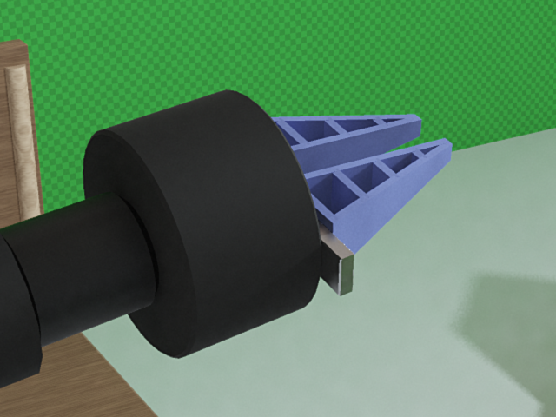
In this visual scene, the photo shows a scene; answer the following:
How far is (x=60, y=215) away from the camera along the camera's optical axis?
469 millimetres

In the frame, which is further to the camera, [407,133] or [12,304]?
[407,133]

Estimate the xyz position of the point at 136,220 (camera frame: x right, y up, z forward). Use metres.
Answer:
(-0.047, -0.004, 0.471)

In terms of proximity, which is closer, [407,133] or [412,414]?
[407,133]

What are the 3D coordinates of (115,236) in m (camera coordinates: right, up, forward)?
(-0.053, -0.009, 0.466)

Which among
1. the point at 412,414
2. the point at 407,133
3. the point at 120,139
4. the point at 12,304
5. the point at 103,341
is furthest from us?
the point at 103,341

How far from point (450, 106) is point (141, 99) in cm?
90.4

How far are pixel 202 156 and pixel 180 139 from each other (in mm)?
10

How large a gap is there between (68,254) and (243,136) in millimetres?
70

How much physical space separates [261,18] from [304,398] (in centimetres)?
112.1

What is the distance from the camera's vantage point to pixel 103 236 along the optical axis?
465 mm

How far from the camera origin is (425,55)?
145.67 inches

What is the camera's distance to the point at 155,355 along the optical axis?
9.298 feet

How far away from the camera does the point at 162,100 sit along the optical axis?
132.81 inches

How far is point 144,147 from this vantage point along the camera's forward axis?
1.523 ft

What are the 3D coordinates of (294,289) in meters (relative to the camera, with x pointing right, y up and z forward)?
(0.005, -0.028, 0.482)

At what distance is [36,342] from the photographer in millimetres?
449

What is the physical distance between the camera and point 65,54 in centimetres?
321.6

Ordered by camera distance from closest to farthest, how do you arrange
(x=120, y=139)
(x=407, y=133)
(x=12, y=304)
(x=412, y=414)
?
1. (x=12, y=304)
2. (x=120, y=139)
3. (x=407, y=133)
4. (x=412, y=414)

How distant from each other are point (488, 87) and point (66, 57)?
1217mm

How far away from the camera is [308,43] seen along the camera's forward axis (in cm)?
351.8

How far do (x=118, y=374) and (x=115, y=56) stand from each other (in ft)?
5.12
